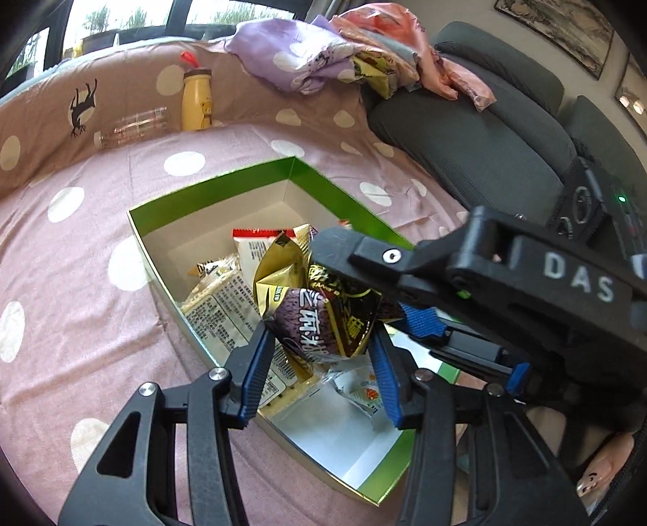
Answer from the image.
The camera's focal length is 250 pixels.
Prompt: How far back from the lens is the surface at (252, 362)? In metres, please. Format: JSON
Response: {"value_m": 0.088}

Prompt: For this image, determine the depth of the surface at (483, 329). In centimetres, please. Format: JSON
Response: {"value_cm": 6.3}

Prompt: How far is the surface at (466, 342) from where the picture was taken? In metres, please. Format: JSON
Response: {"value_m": 0.114}

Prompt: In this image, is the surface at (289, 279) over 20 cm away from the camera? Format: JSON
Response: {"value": false}

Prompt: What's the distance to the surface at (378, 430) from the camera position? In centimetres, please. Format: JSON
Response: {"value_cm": 18.5}

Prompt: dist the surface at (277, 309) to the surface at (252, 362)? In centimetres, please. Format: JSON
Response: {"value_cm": 2.5}

